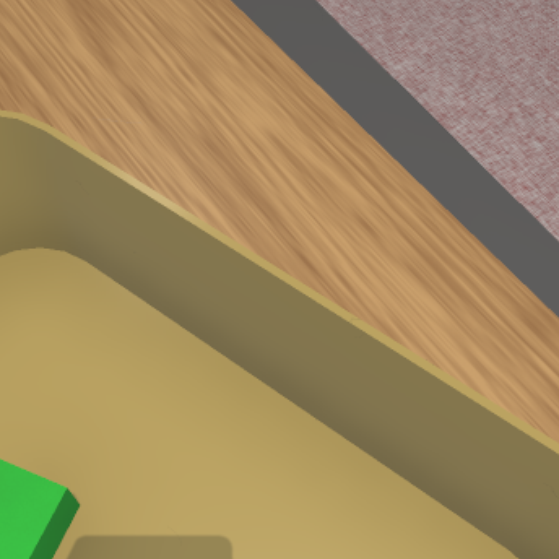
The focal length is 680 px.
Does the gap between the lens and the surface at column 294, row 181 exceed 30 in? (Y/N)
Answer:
N
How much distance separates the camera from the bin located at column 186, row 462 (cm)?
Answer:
About 24.8 cm
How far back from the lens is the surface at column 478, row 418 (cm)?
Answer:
About 18.9 cm
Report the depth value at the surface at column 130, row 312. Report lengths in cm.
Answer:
About 27.9 cm
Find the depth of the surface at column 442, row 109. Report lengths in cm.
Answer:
About 154.2 cm
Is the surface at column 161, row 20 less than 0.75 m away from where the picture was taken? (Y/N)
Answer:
Y
